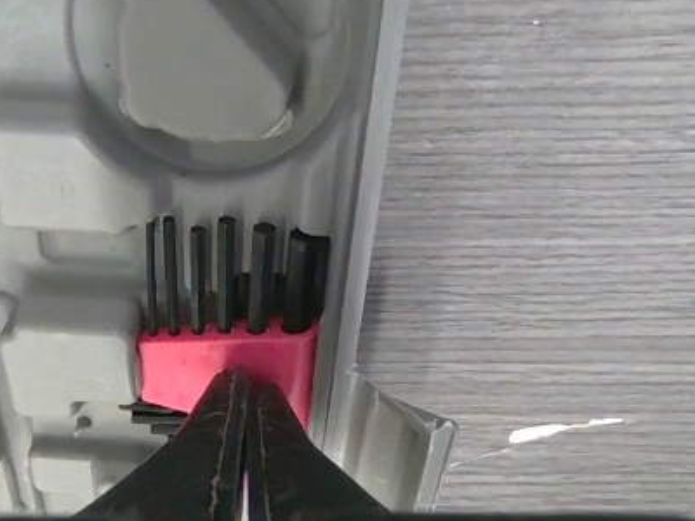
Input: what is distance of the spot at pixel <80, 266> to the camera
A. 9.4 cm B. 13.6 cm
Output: B
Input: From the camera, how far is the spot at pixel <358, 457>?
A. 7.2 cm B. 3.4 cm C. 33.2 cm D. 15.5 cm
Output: D
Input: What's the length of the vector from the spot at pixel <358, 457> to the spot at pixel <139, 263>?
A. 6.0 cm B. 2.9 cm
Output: A
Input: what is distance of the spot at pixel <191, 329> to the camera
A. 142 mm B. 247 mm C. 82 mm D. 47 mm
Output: A
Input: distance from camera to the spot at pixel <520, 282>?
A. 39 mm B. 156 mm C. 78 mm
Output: B
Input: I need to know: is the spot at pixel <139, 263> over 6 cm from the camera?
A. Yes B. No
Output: A
